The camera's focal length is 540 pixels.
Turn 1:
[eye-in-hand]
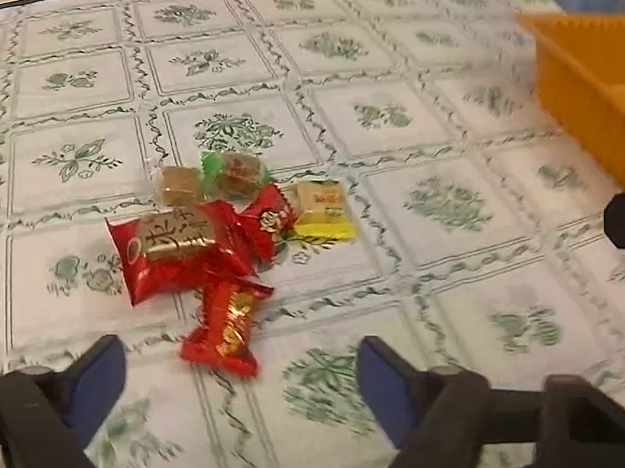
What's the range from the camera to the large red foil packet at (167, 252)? 237 mm
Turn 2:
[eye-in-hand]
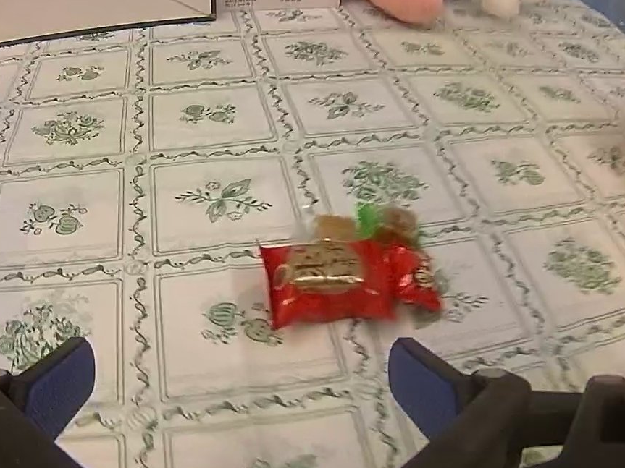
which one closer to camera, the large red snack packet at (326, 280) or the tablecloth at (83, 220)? The large red snack packet
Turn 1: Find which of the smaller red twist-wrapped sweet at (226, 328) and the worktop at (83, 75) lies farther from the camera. The worktop
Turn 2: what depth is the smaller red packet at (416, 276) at 252 mm
